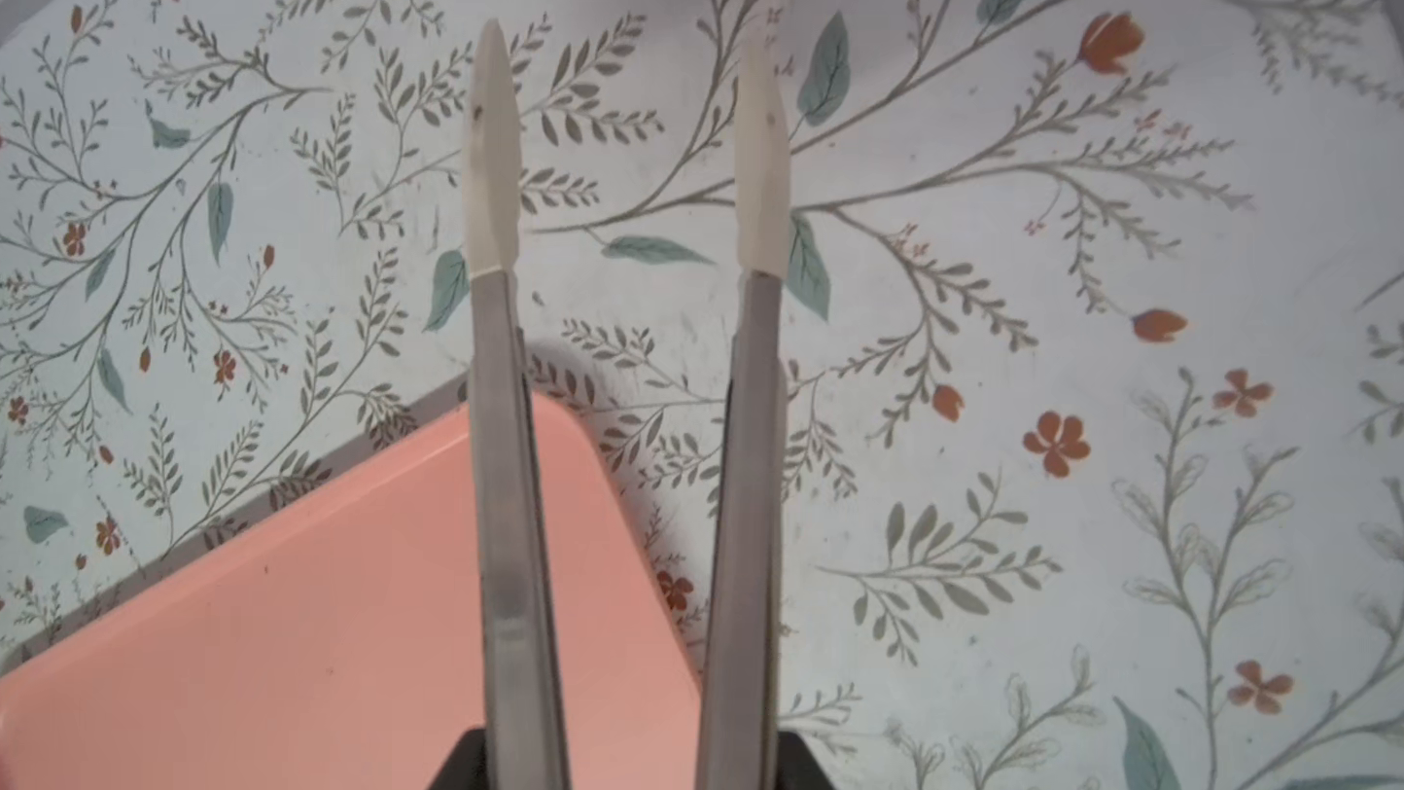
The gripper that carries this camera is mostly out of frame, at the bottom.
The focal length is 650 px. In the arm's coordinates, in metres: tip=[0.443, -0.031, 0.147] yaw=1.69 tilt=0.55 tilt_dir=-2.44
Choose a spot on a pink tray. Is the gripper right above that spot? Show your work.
Pink tray: pixel (203, 758)
Spot straight below the gripper: (627, 768)
Error right in the picture ≈ -0.246 m
Error up in the picture ≈ -0.106 m
Picture right, in the arm's axes = (cos(yaw), sin(yaw)) = (cos(1.69), sin(1.69)) = (-0.119, 0.993)
Picture up, in the arm's axes = (-sin(yaw), cos(yaw)) = (-0.993, -0.119)
Move = error right × picture right + error up × picture up = -0.246 × (-0.119, 0.993) + (-0.106) × (-0.993, -0.119) = (0.135, -0.232) m
Goal = tip + move = (0.443, -0.031) + (0.135, -0.232) = (0.578, -0.263) m
Length of the move = √(0.135² + (-0.232)²) = 0.268 m
Lined up (within 0.02 m)? 0.268 ≥ 0.02, so no
